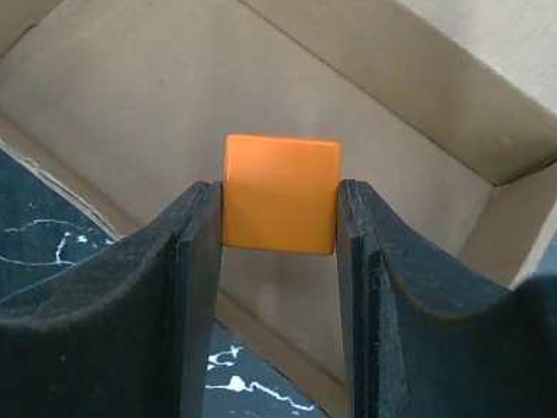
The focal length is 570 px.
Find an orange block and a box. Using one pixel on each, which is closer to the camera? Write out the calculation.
Orange block: at (278, 178), depth ~ 14.1 cm
Box: at (128, 16), depth ~ 23.3 cm
Compare the depths: 14.1 < 23.3
Closer: orange block
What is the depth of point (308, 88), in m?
0.222
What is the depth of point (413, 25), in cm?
17.4
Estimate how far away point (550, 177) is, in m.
0.173
